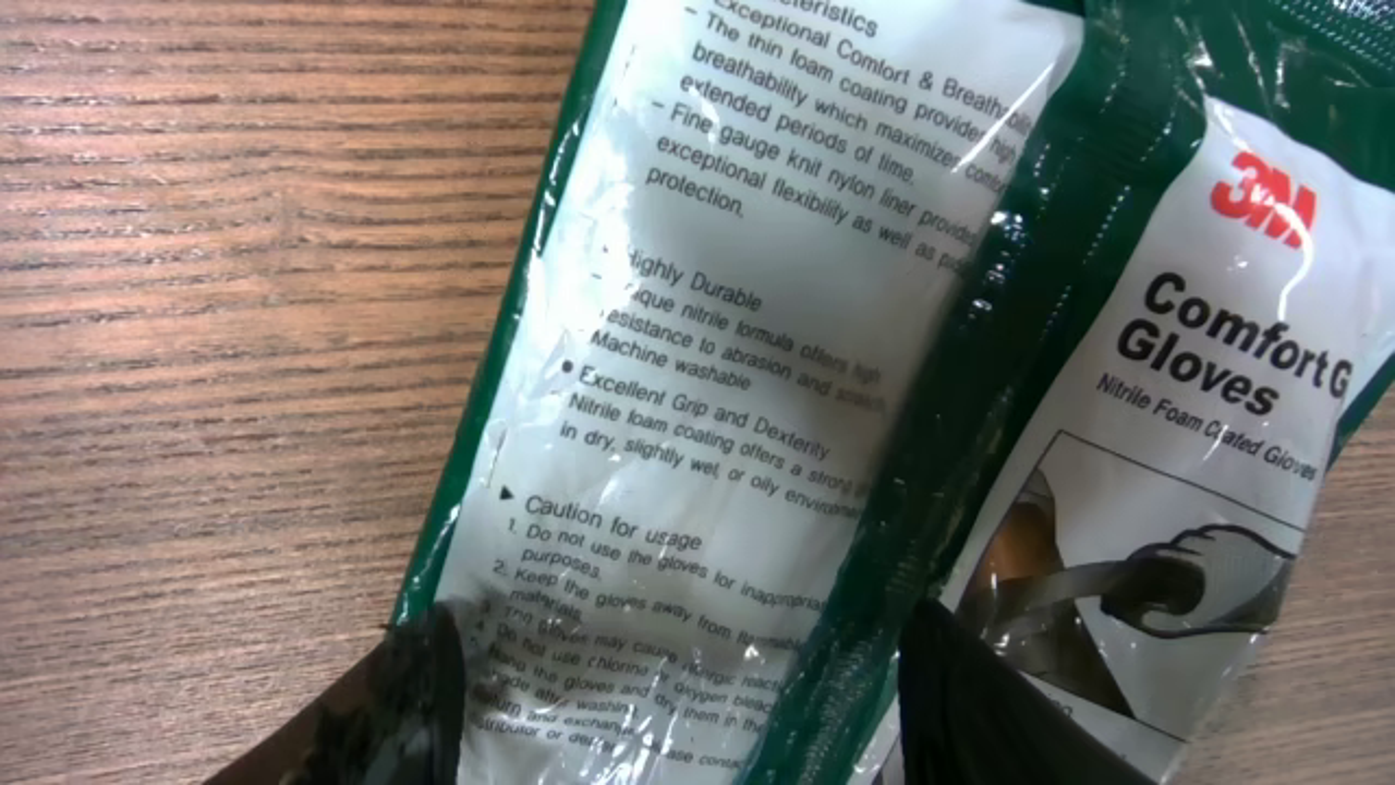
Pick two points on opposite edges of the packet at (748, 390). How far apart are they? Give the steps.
True span ≈ 5.0 cm
Opposite edges: (511, 284), (881, 450)
Span in pixels = sqrt((881 - 511)^2 + (450 - 284)^2) = 406 px
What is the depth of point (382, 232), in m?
0.088
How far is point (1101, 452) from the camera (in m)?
0.096
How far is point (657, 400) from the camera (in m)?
0.082
